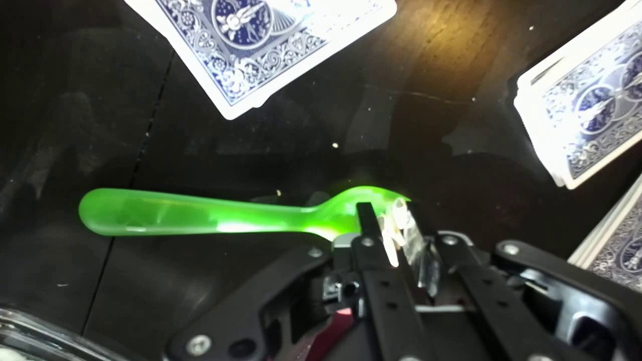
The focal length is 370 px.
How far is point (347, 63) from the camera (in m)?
0.17
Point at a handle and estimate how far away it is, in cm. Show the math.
Location: (166, 213)
Endpoints: (78, 212), (313, 212)
Span in the image = 313 - 78 = 235 px
True span ≈ 10.3 cm
Distance from the camera = focal length × true span / span in the image = 370 × 10.3 / 235 = 16.2 cm
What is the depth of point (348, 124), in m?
0.17
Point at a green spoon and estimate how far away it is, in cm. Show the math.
Location: (244, 217)
Endpoints: (80, 216), (385, 213)
Span in the image = √((385 - 80)² + (216 - 213)²) = 305 px
True span ≈ 13.7 cm
Distance from the camera = focal length × true span / span in the image = 370 × 13.7 / 305 = 16.6 cm
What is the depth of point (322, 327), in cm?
12.0
